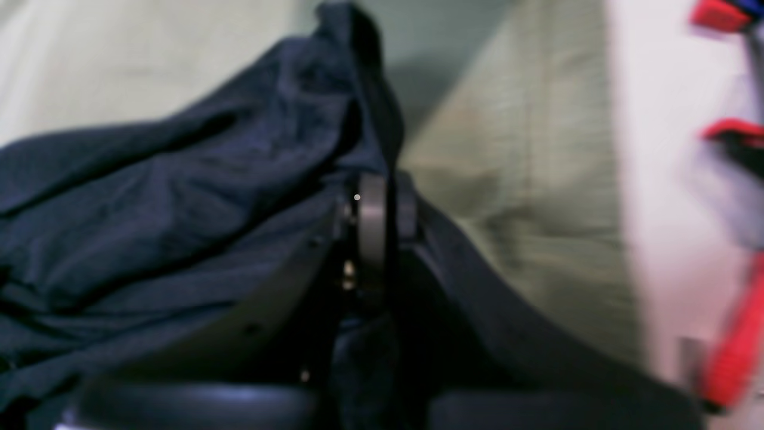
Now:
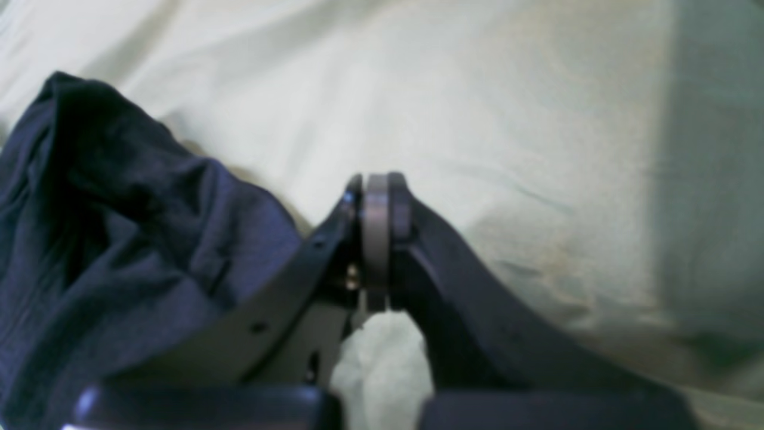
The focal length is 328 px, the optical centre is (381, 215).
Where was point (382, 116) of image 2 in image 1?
[49, 43]
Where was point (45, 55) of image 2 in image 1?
out of view
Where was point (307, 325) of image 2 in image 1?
on the gripper
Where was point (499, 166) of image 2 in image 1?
[157, 65]
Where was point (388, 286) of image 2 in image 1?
on the gripper
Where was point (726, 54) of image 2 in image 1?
out of view
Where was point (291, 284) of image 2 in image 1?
on the gripper
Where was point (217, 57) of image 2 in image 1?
out of view
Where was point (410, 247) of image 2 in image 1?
on the gripper
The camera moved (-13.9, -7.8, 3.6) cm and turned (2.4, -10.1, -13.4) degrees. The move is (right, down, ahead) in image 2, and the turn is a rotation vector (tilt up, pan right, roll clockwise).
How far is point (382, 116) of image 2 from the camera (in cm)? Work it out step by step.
In image 1: (49, 43)
Lens distortion: too large to triangulate
Estimated depth ≈ 19.8 cm
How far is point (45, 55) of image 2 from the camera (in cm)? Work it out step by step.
In image 1: out of view, so can't triangulate
Estimated depth ≈ 26.3 cm
